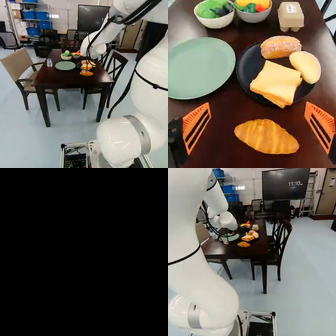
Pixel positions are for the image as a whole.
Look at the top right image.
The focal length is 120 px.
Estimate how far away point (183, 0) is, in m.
0.665
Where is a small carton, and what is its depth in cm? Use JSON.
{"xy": [290, 15], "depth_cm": 46.4}
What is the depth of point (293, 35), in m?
0.495
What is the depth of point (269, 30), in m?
0.518
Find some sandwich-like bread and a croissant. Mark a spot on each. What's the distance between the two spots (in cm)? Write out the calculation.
Sandwich-like bread: pixel (275, 82), depth ≈ 31.7 cm
Croissant: pixel (267, 136), depth ≈ 24.8 cm
Difference in the image plane ≈ 11.2 cm
Depth difference = 31.7 − 24.8 = 6.9 cm
Straight-line distance = √(difference in the image plane² + depth difference²) = √(11.2² + 6.9²) = 13.2 cm
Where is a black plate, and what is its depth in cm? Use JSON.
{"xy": [243, 82], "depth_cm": 35.8}
